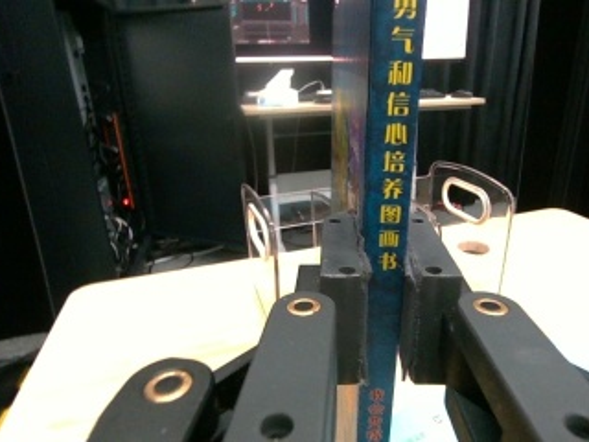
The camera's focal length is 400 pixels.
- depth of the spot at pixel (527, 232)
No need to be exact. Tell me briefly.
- About 0.6 meters from the camera.
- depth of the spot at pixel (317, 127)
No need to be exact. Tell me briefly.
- About 2.0 meters from the camera.
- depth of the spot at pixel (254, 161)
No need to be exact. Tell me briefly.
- About 2.1 meters from the camera.
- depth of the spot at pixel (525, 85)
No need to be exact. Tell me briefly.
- About 2.4 meters from the camera.
